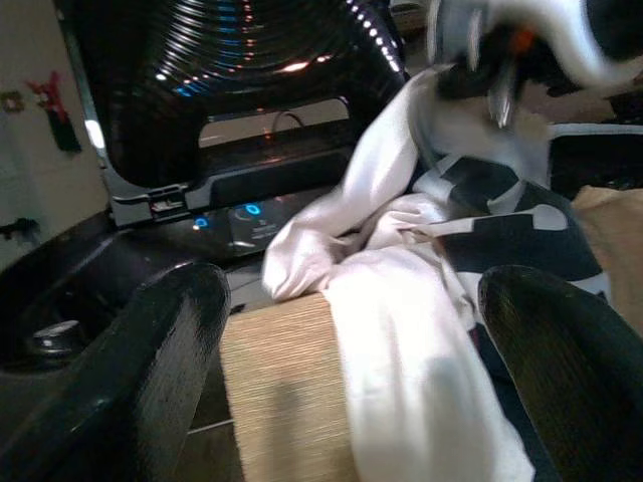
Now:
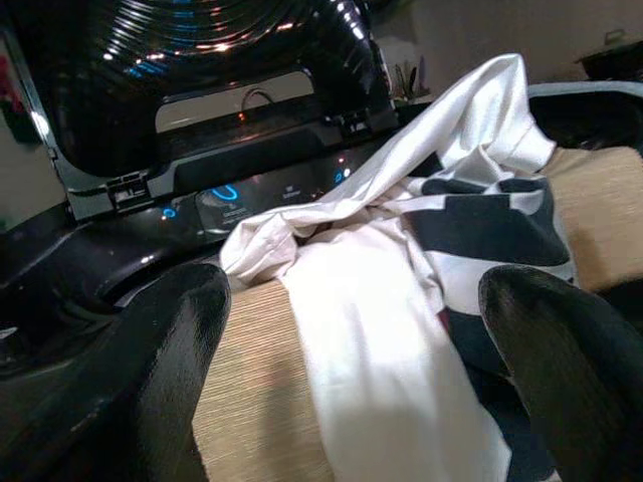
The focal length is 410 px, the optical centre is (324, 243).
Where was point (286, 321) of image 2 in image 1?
[327, 332]
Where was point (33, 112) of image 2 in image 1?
[88, 125]
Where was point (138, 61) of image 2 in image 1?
[186, 82]
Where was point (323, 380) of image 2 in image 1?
[357, 389]
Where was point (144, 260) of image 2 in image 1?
[176, 268]
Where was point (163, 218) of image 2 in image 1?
[196, 228]
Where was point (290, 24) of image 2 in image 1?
[330, 56]
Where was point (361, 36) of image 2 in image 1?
[396, 69]
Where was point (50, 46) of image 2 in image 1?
[110, 66]
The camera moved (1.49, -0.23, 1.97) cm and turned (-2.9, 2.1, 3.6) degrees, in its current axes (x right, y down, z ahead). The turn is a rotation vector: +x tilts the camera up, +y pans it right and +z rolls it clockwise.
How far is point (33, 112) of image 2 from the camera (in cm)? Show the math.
Match in image 1: (88, 125)
Lens distortion: small
With the camera's turn undone = (88, 125) rotated by (2.9, -2.1, -3.6) degrees = (56, 115)
Shift in x = 56 − 33 = 23 px
Pixels from centre = 56 − 324 = -268 px
Depth = (focal length × move right − pixels from centre × move ahead) ÷ shift = (410 × 1.49 − (-268) × 1.97) ÷ 23 = (610.9 − (-527.96)) ÷ 23 = 1138.86 ÷ 23 = 49.5 cm
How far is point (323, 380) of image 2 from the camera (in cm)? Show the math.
Match in image 1: (357, 389)
Lens distortion: small
With the camera's turn undone = (357, 389) rotated by (2.9, -2.1, -3.6) degrees = (350, 364)
Shift in x = 350 − 323 = 27 px
Pixels from centre = 350 − 324 = 26 px
Depth = (focal length × move right − pixels from centre × move ahead) ÷ shift = (410 × 1.49 − 26 × 1.97) ÷ 27 = (610.9 − 51.22) ÷ 27 = 559.68 ÷ 27 = 20.7 cm
